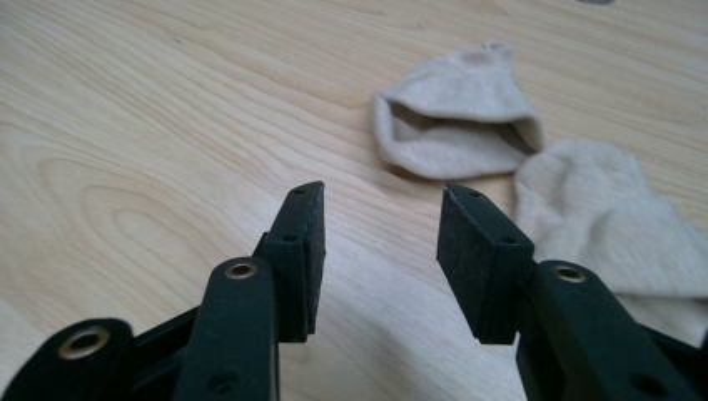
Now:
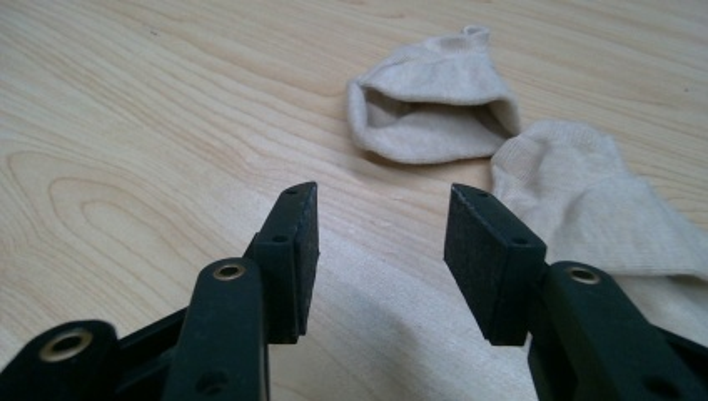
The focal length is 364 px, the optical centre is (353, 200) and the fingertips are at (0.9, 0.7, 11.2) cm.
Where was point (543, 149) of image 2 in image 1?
[567, 167]
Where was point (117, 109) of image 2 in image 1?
[145, 117]
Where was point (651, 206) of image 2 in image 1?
[675, 226]
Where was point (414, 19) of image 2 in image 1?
[434, 30]
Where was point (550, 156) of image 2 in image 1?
[574, 174]
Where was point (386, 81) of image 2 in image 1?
[412, 95]
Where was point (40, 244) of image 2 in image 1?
[75, 253]
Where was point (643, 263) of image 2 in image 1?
[670, 284]
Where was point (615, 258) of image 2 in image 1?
[642, 279]
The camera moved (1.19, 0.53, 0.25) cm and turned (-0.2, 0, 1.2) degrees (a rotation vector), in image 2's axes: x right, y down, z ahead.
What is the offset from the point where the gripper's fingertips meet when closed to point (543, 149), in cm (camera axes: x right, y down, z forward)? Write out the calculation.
Match in image 1: (567, 167)
Lens distortion: small
Without the rotation = (567, 167) rotated by (0.2, 0, -1.2) degrees = (566, 161)
Parallax in x = 566 - 543 = 23 px
Pixels from centre = 566 - 353 = 213 px
Depth = (focal length * move right - pixels from centre * move ahead) / parallax = (364 * 1.19 - 213 * 0.25) / 23 = (433.16 - 53.25) / 23 = 379.91 / 23 = 16.5 cm
Right of the camera = (x - centre x) * depth / focal length = (543 - 353) * 16.5 / 364 = 8.6 cm
Down from the camera = (y - centre y) * depth / focal length = (149 - 200) * 16.5 / 364 = -2.3 cm
From the fingertips = (right, down, depth) - fingertips = (8.6, -2.3, 16.5) - (0.9, 0.7, 11.2) = (7.7, -3.0, 5.3) cm
Is that point where the fingertips would close? no
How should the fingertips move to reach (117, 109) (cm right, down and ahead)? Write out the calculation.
Match in image 1: (145, 117)
Lens distortion: small
Without the rotation = (145, 117) rotated by (0.2, 0, -1.2) degrees = (143, 120)
Parallax in x = 143 - 117 = 26 px
Pixels from centre = 143 - 353 = -210 px
Depth = (focal length * move right - pixels from centre * move ahead) / parallax = (364 * 1.19 - (-210) * 0.25) / 26 = (433.16 - (-52.5)) / 26 = 485.66 / 26 = 18.7 cm
Right of the camera = (x - centre x) * depth / focal length = (117 - 353) * 18.7 / 364 = -12.1 cm
Down from the camera = (y - centre y) * depth / focal length = (109 - 200) * 18.7 / 364 = -4.7 cm
From the fingertips = (right, down, depth) - fingertips = (-12.1, -4.7, 18.7) - (0.9, 0.7, 11.2) = (-13.0, -5.4, 7.5) cm
Is that point where the fingertips would close? no
